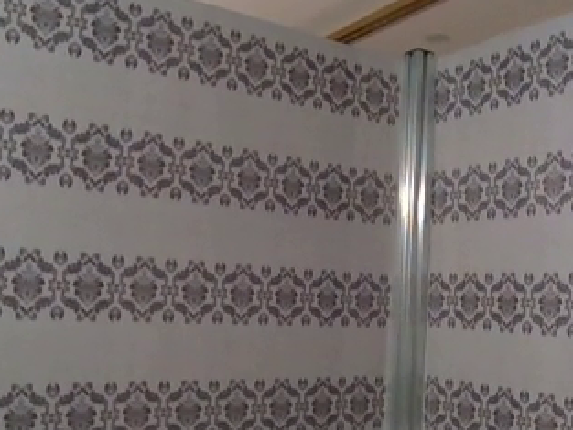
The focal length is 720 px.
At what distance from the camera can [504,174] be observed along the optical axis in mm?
852

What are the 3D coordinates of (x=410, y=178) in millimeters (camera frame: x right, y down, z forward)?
(165, -47, 953)

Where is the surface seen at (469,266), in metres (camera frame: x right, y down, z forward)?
(0.228, 0.064, 0.885)

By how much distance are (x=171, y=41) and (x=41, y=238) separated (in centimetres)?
25.9

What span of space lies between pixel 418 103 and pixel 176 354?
45.5 centimetres

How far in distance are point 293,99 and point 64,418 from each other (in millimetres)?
449

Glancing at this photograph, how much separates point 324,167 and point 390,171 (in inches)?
4.12

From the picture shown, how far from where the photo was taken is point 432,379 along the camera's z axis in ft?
3.009

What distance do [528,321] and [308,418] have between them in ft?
0.949

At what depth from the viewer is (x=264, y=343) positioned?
0.849 meters

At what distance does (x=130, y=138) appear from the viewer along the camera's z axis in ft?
2.574

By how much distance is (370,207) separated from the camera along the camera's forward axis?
3.080ft

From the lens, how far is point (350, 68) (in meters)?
0.936

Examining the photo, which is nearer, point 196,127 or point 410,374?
point 196,127

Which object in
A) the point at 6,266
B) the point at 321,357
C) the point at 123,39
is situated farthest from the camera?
the point at 321,357

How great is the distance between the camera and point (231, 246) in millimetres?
836

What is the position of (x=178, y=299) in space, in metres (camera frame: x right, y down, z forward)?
(-0.119, 0.094, 0.800)

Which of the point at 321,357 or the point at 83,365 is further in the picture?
the point at 321,357

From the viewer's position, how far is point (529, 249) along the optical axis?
80.9cm

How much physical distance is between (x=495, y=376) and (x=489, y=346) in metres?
0.035

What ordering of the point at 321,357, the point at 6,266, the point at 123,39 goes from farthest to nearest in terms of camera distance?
the point at 321,357
the point at 123,39
the point at 6,266

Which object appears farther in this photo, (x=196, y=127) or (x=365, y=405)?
(x=365, y=405)

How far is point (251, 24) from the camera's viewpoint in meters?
0.866
